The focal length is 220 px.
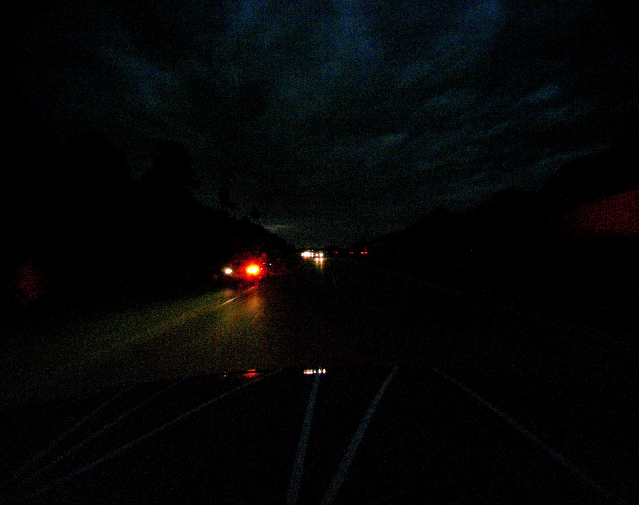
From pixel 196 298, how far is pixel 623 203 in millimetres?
56138

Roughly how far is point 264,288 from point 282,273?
7.83 m

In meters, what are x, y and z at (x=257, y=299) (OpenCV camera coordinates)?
(-2.35, 1.65, 8.38)

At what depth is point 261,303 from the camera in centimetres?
755

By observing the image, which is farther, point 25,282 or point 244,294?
point 25,282

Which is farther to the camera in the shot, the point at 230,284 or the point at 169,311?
the point at 230,284

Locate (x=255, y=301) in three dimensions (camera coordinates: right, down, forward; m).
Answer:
(-2.31, 1.65, 7.94)

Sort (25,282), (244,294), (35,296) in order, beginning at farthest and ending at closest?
(25,282) > (35,296) > (244,294)

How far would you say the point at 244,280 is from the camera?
11.8 meters

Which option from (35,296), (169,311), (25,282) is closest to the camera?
(169,311)

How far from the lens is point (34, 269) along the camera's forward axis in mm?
16005

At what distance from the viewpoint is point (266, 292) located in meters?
9.72

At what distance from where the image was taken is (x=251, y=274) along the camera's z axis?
11.9m

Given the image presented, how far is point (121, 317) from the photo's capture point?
6377 mm

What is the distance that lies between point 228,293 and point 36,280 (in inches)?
590

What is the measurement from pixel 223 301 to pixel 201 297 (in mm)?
1502

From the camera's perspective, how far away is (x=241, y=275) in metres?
11.8

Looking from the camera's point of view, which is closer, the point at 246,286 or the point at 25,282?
the point at 246,286

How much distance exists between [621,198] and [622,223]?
9.24 m

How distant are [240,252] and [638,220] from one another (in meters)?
72.4

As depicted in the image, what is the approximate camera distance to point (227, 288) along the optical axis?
1116 cm

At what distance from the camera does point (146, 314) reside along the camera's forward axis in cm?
663

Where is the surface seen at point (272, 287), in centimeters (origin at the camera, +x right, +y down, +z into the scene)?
(-240, 160, 1111)
